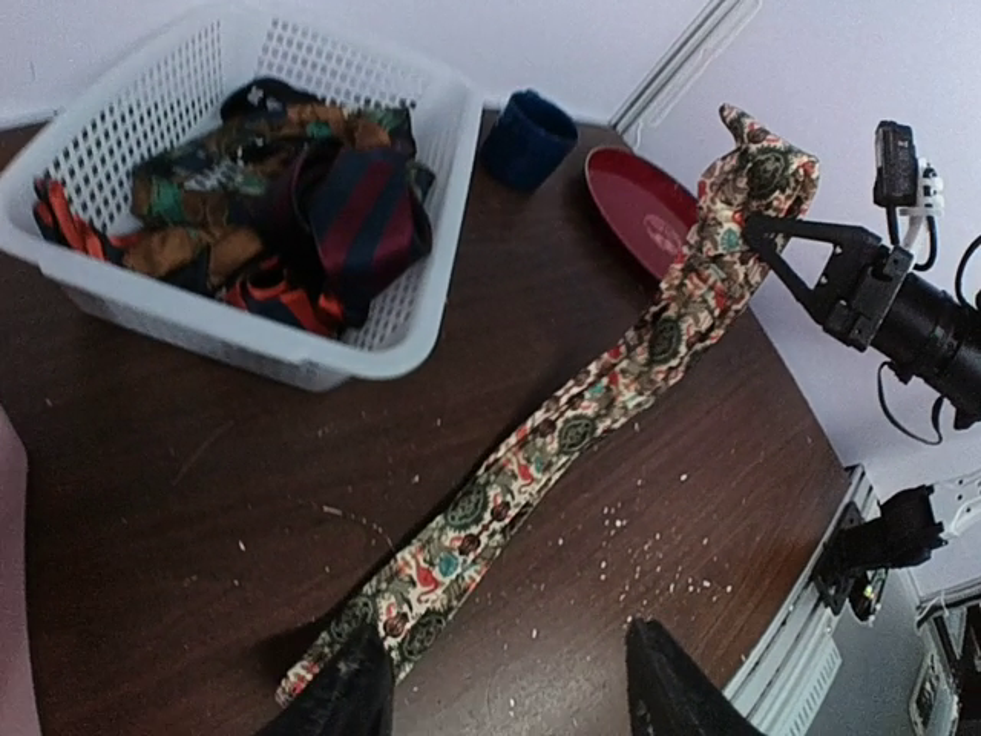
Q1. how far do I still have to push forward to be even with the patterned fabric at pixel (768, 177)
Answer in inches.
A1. ~9.6 inches

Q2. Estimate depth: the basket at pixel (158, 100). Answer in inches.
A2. ~11.3 inches

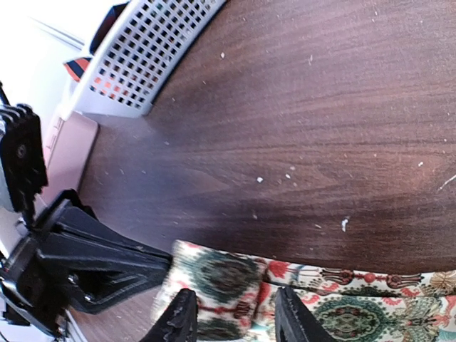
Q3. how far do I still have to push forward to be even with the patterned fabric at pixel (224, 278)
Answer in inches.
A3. ~0.7 inches

